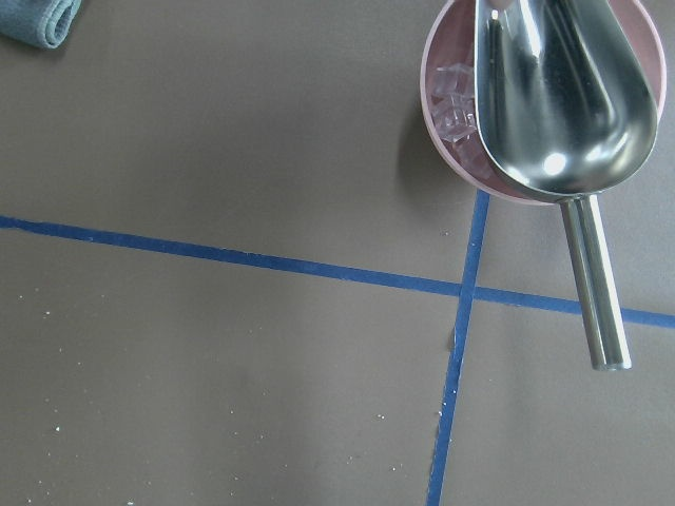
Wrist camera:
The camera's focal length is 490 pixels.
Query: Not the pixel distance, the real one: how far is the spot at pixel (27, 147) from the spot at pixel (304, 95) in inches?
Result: It's about 8 inches.
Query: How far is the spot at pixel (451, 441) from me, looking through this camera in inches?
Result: The depth is 15 inches.
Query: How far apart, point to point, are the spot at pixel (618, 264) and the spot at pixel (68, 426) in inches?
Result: ~17 inches
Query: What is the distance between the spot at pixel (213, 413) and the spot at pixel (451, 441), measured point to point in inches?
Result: Just about 7 inches.
